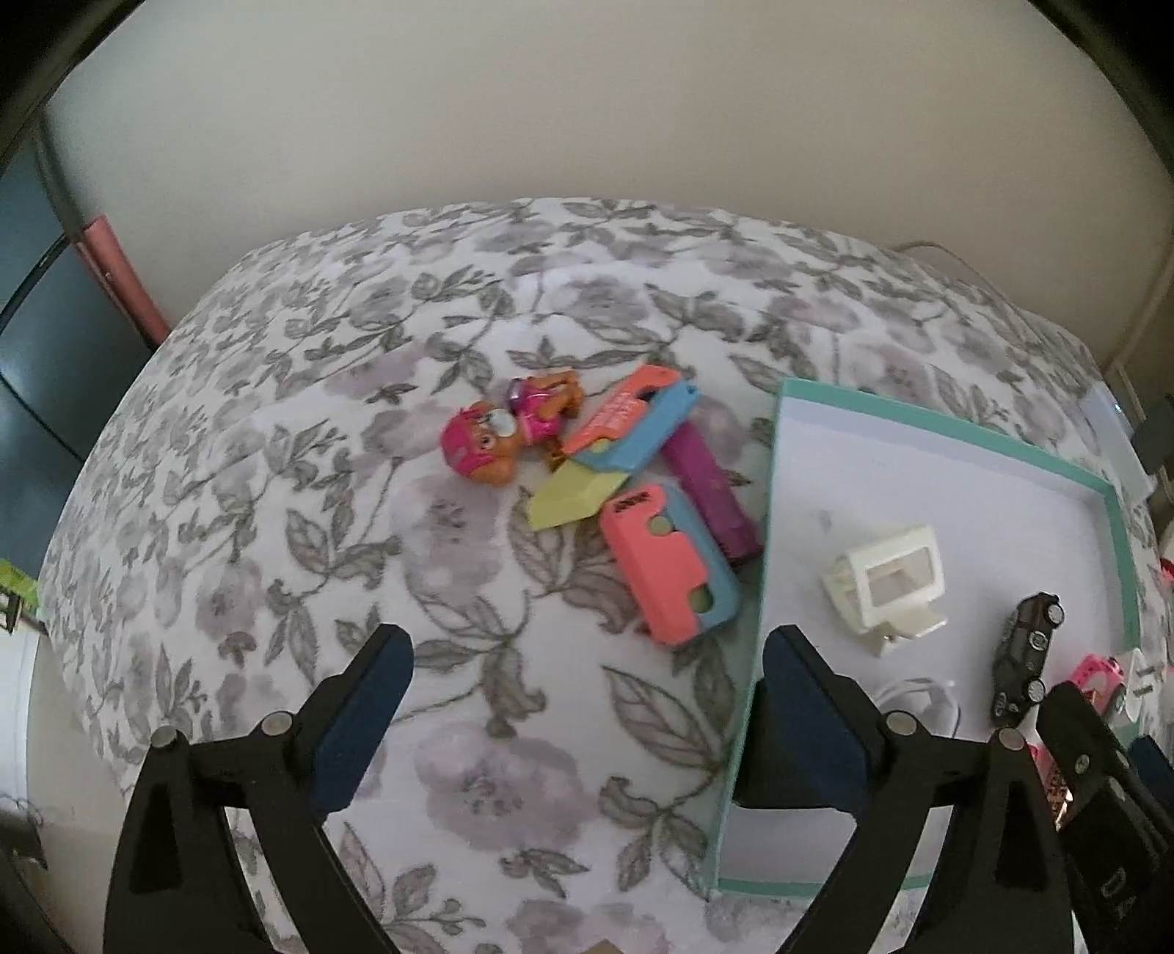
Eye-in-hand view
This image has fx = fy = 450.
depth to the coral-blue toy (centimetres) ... 18.4
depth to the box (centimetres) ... 20.0
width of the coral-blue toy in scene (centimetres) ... 4.2
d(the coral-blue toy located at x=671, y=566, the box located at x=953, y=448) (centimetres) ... 19.2
